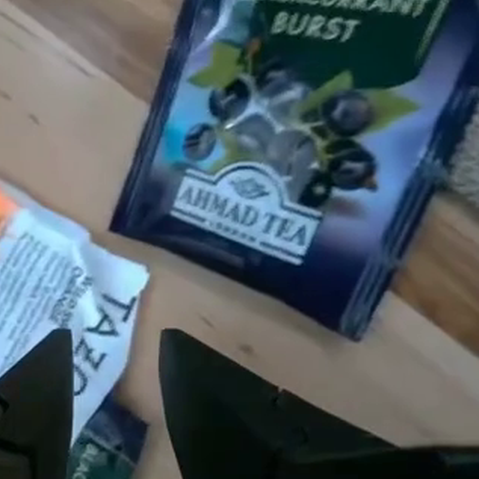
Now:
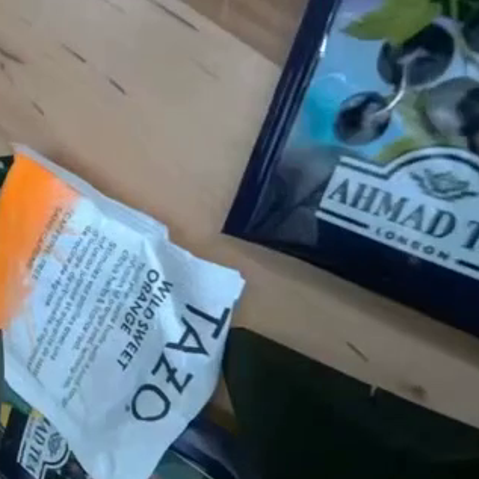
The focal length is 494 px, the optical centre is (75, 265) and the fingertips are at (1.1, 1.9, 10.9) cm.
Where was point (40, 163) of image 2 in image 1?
out of view
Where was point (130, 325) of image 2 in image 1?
[57, 315]
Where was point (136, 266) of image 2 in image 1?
[64, 264]
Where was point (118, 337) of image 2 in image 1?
[46, 326]
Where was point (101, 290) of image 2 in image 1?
[34, 287]
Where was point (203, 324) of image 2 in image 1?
[115, 310]
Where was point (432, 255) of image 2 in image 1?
[245, 239]
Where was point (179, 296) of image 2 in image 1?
[97, 288]
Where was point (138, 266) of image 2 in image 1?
[65, 264]
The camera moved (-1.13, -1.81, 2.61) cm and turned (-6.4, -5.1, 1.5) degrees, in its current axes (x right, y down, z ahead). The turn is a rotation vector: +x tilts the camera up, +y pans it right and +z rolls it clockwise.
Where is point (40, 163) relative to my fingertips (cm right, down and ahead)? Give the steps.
In image 1: out of view, so can't triangulate
Depth ≈ 13.3 cm
Right of the camera = (x - centre x) × depth / focal length = (40 - 75) × 13.3 / 494 = -0.9 cm
Down from the camera = (y - centre y) × depth / focal length = (163 - 265) × 13.3 / 494 = -2.7 cm
From the fingertips = (right, down, depth) - fingertips = (-0.9, -2.7, 13.3) - (1.1, 1.9, 10.9) = (-2.0, -4.6, 2.4) cm
Between the fingers? no
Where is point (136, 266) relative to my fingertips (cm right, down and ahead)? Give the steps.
In image 1: (64, 264)
Lens distortion: small
With the camera's turn undone = (64, 264) rotated by (6.4, 5.1, -1.5) degrees = (107, 208)
Parallax in y = 208 - 266 = -58 px
Pixels from centre = 208 - 265 = -57 px
Depth = (focal length × move down - pixels from centre × move ahead) / parallax = (494 × (-1.81) - (-57) × 2.61) / (-58) = (-894.14 - (-148.77)) / (-58) = -745.37 / (-58) = 12.9 cm
Right of the camera = (x - centre x) × depth / focal length = (136 - 75) × 12.9 / 494 = 1.6 cm
Down from the camera = (y - centre y) × depth / focal length = (266 - 265) × 12.9 / 494 = 0.0 cm
From the fingertips = (right, down, depth) - fingertips = (1.6, 0.0, 12.9) - (1.1, 1.9, 10.9) = (0.5, -1.9, 2.0) cm
Between the fingers? no
